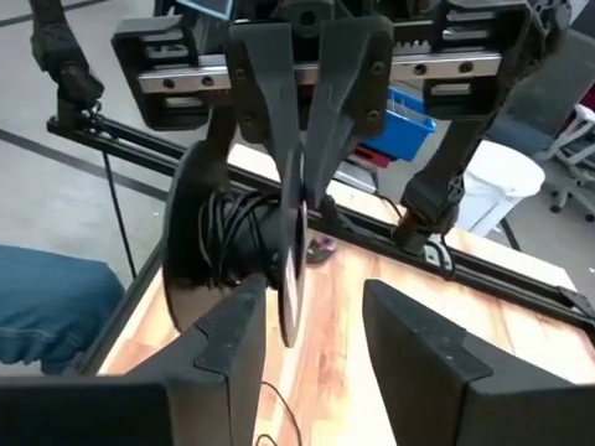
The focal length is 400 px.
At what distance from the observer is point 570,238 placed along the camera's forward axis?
2.931 meters

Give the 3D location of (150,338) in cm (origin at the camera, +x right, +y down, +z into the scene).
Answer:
(-16.3, 12.8, 43.5)

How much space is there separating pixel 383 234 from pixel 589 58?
2.559 meters

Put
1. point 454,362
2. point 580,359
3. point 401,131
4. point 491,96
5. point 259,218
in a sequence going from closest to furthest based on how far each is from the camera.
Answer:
1. point 454,362
2. point 259,218
3. point 491,96
4. point 580,359
5. point 401,131

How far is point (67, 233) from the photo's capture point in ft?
4.712

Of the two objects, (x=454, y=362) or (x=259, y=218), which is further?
(x=259, y=218)

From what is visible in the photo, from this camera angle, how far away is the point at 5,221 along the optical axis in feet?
4.519

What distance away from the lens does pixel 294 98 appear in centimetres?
15.7

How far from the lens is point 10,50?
223.9cm

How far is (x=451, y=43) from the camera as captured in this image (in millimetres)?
188

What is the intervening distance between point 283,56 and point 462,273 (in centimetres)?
64.2

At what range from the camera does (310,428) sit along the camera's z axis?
0.424 m

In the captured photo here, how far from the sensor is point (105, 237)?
148.3cm

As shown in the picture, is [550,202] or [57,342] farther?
[550,202]

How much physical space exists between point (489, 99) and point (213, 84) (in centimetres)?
13.6

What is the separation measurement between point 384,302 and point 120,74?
275.2 centimetres

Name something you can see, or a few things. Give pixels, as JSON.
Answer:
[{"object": "cable spool", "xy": [191, 236]}]

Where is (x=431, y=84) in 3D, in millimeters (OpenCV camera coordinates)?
(67, -69, 204)
